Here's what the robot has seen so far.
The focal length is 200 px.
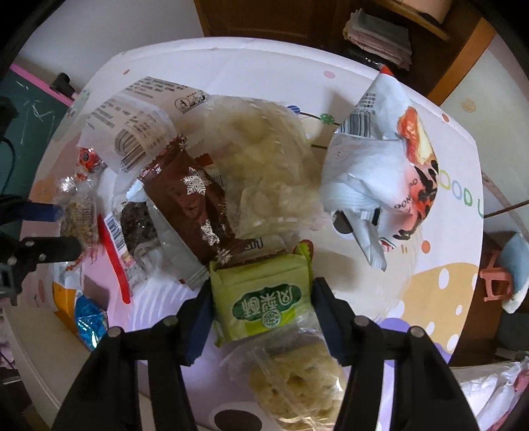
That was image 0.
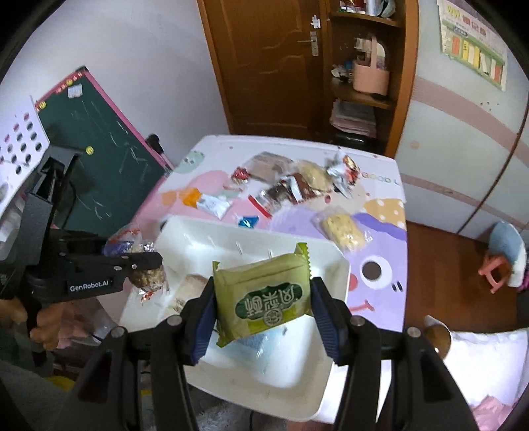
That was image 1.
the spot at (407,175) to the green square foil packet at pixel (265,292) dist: 1098 mm
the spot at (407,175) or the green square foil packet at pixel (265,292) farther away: the spot at (407,175)
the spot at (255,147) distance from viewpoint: 581 mm
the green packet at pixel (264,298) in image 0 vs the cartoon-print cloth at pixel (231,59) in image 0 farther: the cartoon-print cloth
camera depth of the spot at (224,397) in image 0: 103 mm
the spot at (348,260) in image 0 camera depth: 114 mm
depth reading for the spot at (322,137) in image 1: 1474 mm
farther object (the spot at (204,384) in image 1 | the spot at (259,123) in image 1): the spot at (259,123) in image 1
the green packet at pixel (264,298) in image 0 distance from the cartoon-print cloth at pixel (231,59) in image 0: 213 mm
